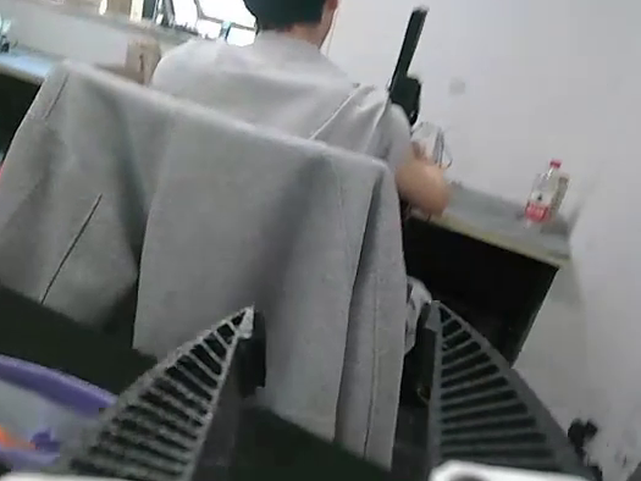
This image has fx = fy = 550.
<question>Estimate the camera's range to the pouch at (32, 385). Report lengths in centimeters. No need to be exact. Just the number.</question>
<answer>43</answer>
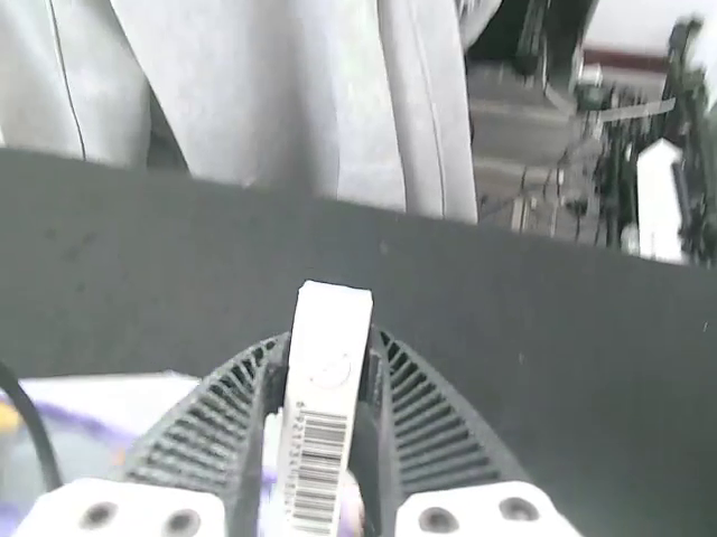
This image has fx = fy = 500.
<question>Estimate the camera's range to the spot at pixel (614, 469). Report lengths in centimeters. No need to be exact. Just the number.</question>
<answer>31</answer>
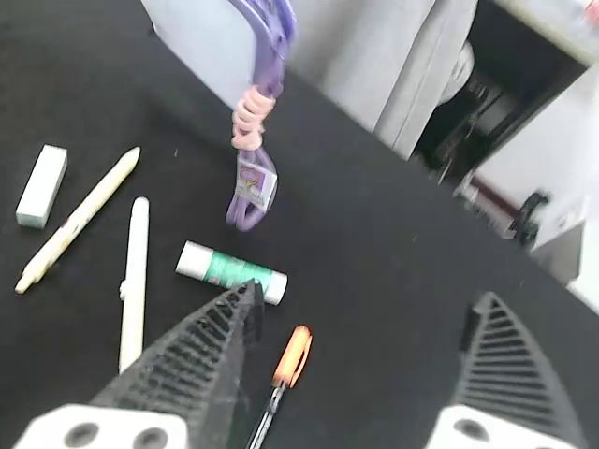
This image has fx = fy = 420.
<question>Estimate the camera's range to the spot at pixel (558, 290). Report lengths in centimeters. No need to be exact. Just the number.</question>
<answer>46</answer>
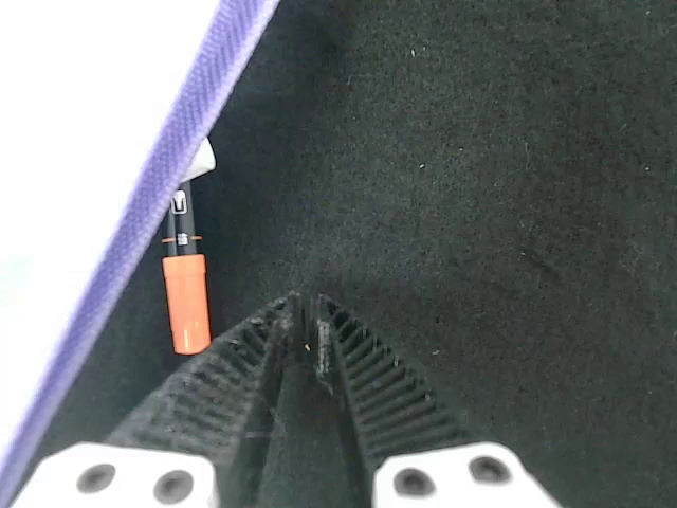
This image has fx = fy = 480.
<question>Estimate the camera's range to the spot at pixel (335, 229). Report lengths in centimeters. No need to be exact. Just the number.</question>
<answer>15</answer>
